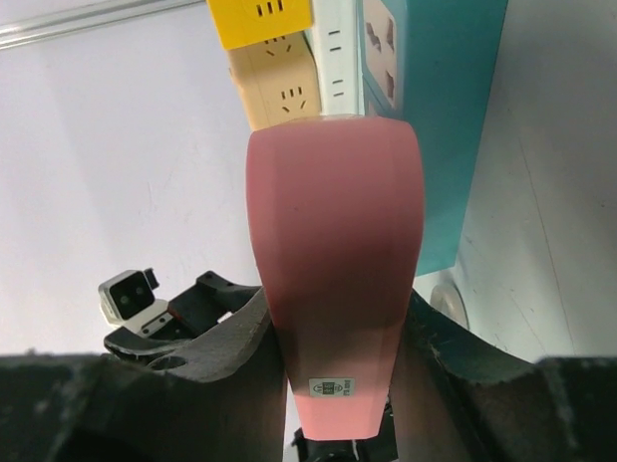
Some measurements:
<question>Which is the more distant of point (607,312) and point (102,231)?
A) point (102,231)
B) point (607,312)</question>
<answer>A</answer>
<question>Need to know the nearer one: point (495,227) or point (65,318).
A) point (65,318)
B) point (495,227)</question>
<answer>B</answer>
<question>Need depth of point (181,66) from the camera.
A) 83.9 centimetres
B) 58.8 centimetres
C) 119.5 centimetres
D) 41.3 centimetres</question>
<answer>A</answer>
